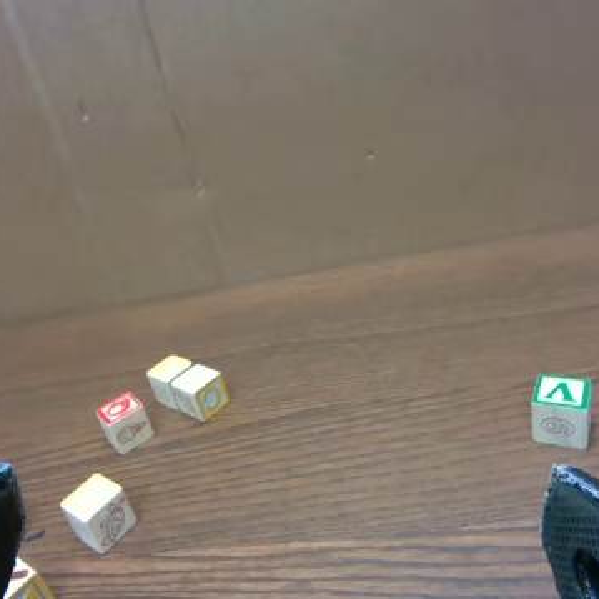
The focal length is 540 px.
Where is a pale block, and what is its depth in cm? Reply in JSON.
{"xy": [97, 509], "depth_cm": 32.4}
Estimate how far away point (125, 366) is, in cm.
53.7
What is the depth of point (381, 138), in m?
0.555
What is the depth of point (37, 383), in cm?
54.8
